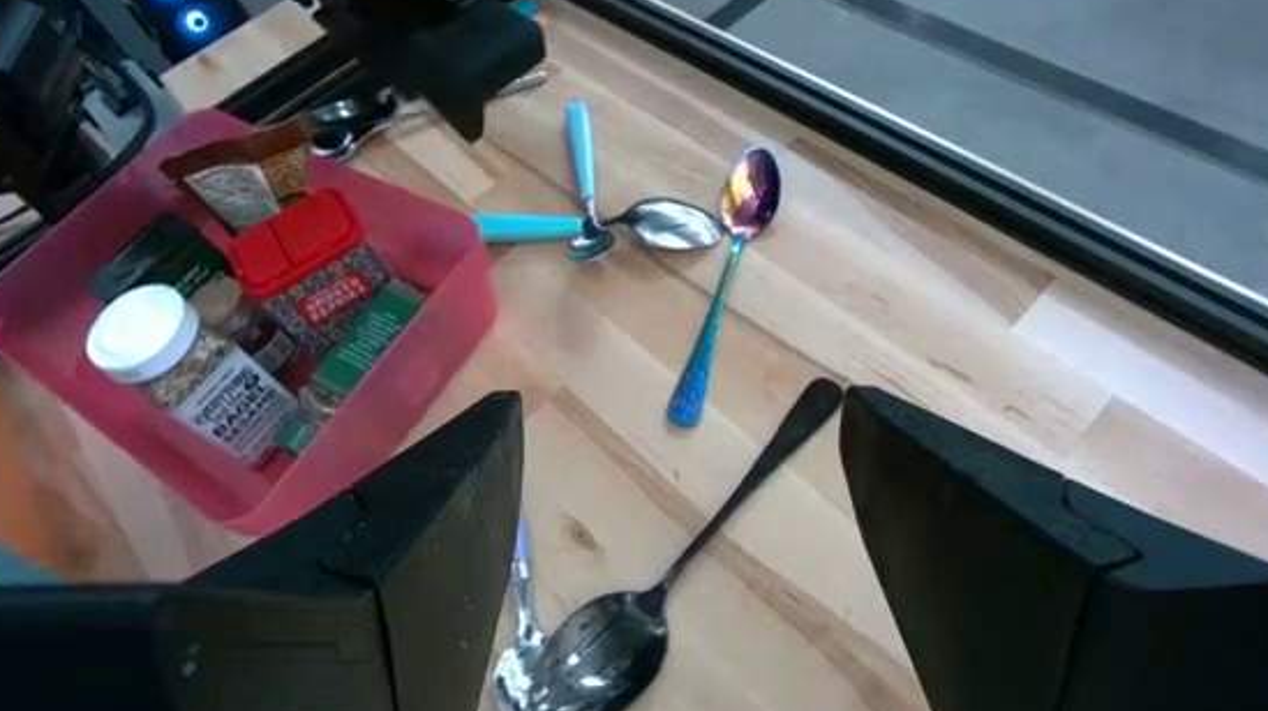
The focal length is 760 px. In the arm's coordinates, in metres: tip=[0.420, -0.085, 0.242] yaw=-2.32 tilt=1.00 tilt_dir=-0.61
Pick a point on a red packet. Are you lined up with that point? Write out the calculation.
Red packet: pixel (319, 278)
Spot straight below the gripper: (782, 694)
Gap right in the image ≈ -0.204 m
Gap up in the image ≈ 0.182 m
Image right, in the arm's axes = (cos(yaw), sin(yaw)) = (cos(-2.32), sin(-2.32)) = (-0.681, -0.732)
Image up, in the arm's axes = (-sin(yaw), cos(yaw)) = (0.732, -0.681)
Move = gap right × image right + gap up × image up = -0.204 × (-0.681, -0.732) + 0.182 × (0.732, -0.681) = (0.272, 0.025) m
Goal = tip + move = (0.420, -0.085) + (0.272, 0.025) = (0.692, -0.060) m
Length of the move = √(0.272² + 0.025²) = 0.273 m
Lined up (within 0.02 m)? 0.273 ≥ 0.02, so no
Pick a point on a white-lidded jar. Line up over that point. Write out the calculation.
White-lidded jar: pixel (146, 331)
Spot straight below the gripper: (782, 694)
Gap right in the image ≈ -0.251 m
Gap up in the image ≈ 0.132 m
Image right, in the arm's axes = (cos(yaw), sin(yaw)) = (cos(-2.32), sin(-2.32)) = (-0.681, -0.732)
Image up, in the arm's axes = (-sin(yaw), cos(yaw)) = (0.732, -0.681)
Move = gap right × image right + gap up × image up = -0.251 × (-0.681, -0.732) + 0.132 × (0.732, -0.681) = (0.268, 0.094) m
Goal = tip + move = (0.420, -0.085) + (0.268, 0.094) = (0.688, 0.009) m
Length of the move = √(0.268² + 0.094²) = 0.284 m
Already lined up (within 0.02 m)? 0.284 ≥ 0.02, so no
